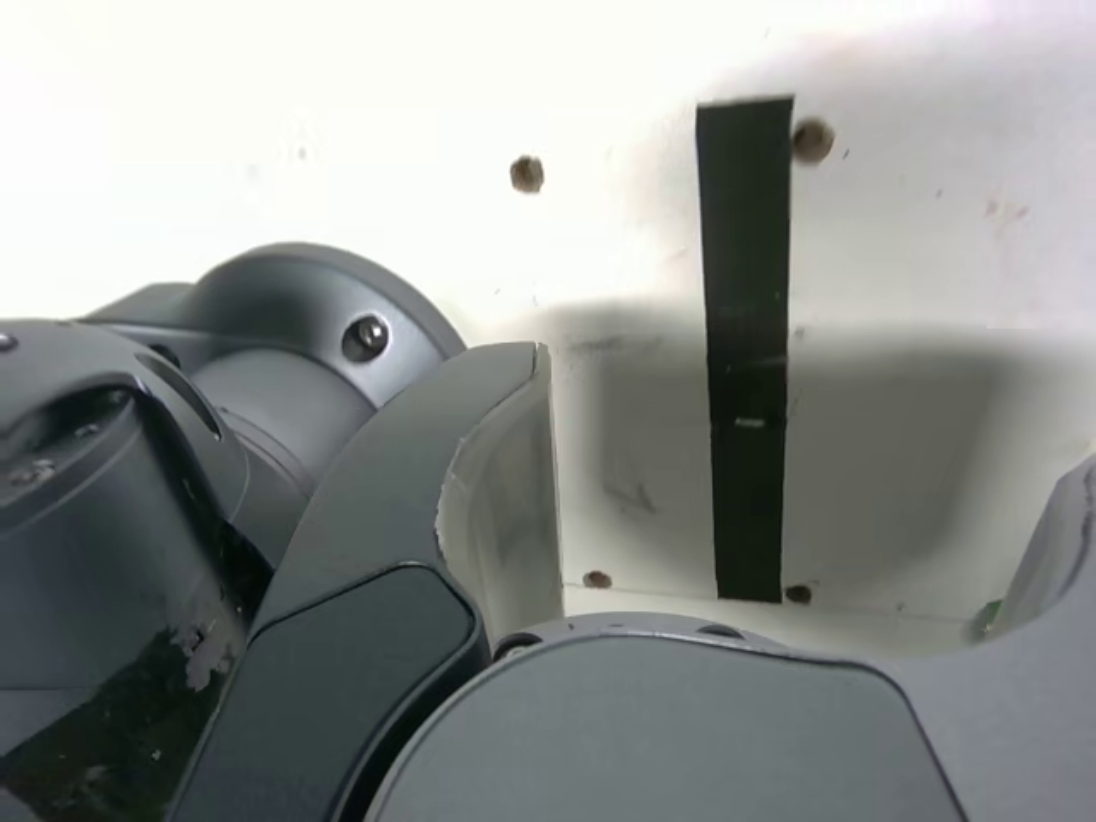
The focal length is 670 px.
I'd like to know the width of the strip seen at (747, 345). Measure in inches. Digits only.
0.8
